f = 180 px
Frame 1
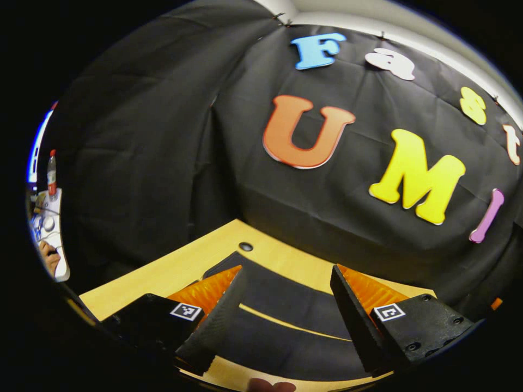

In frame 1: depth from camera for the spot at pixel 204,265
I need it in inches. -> Its depth is about 17.1 inches.
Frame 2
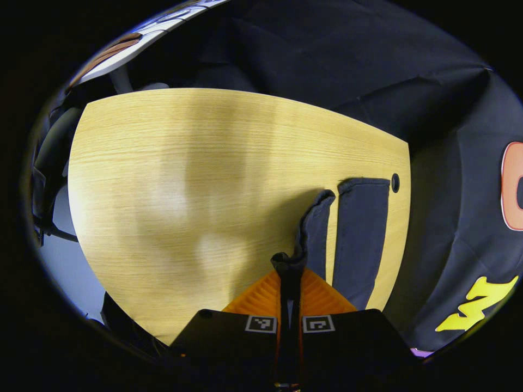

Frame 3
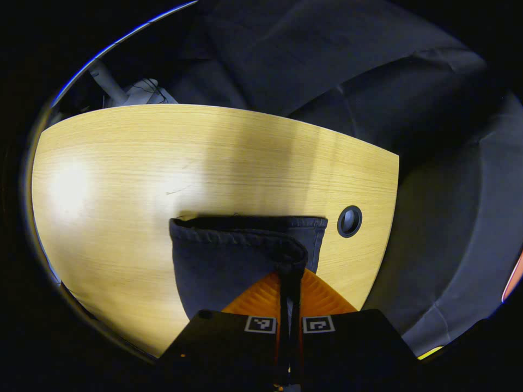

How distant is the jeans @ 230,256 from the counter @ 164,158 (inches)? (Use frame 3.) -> My estimate is 5.5 inches.
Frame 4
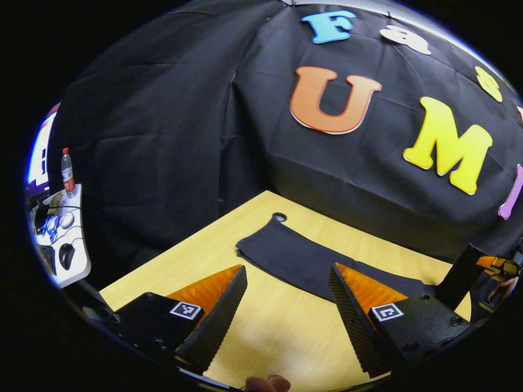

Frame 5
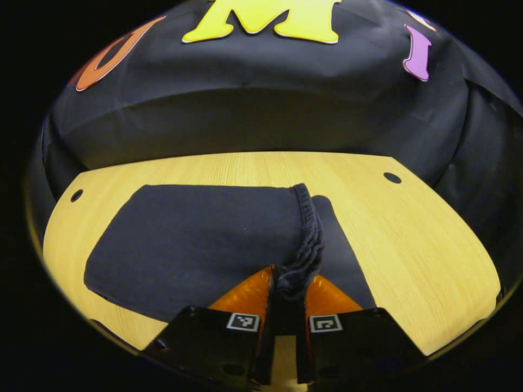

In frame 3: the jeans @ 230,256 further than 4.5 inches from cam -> yes
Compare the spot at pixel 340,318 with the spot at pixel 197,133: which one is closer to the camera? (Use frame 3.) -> Going with the spot at pixel 340,318.
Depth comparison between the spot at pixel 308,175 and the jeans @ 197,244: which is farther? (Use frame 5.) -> My answer is the spot at pixel 308,175.
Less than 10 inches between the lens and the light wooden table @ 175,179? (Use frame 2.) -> yes
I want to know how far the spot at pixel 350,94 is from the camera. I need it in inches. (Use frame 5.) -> The spot at pixel 350,94 sits about 12.1 inches away.
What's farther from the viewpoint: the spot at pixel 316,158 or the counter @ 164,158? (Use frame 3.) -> the spot at pixel 316,158
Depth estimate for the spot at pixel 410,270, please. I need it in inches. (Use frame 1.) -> Estimated at 17.8 inches.
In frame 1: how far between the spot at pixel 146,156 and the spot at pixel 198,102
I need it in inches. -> They're about 12.5 inches apart.
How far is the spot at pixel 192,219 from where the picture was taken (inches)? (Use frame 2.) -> Depth: 7.3 inches.
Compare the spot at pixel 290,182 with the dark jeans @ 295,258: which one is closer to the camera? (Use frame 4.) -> Closer: the dark jeans @ 295,258
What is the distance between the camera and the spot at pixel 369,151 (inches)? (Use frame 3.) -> Maybe 9.4 inches.
